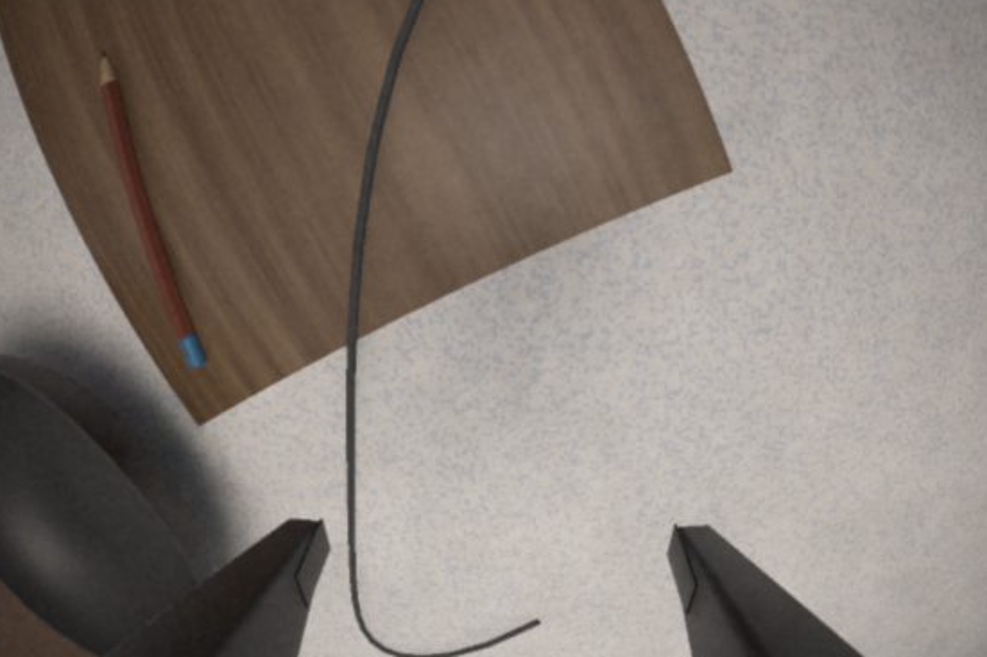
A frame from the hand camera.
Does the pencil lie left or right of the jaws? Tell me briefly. Left for the pencil.
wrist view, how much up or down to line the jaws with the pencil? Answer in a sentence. Offset is 5.3 centimetres up.
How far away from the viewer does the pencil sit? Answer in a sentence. The pencil sits about 15.0 centimetres away.
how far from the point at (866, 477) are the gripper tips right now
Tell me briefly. Close to 21.1 centimetres.
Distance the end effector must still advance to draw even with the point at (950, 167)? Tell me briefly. Around 10.2 centimetres to go.
